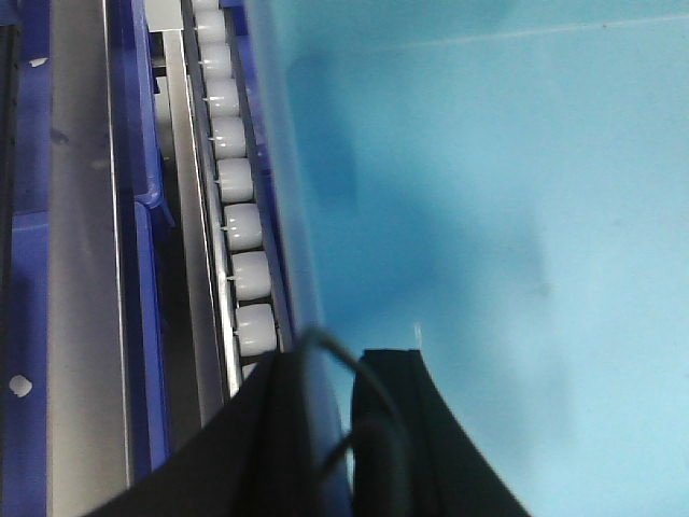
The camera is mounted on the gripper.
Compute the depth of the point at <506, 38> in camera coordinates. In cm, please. 21.0
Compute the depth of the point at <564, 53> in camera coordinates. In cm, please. 20.8
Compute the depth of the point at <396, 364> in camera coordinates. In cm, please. 10.4
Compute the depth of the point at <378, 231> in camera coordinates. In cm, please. 21.0
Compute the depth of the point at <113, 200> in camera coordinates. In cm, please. 29.2
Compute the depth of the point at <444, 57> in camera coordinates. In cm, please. 21.0
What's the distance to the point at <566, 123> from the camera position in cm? 20.4
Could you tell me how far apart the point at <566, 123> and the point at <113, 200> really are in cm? 22.8
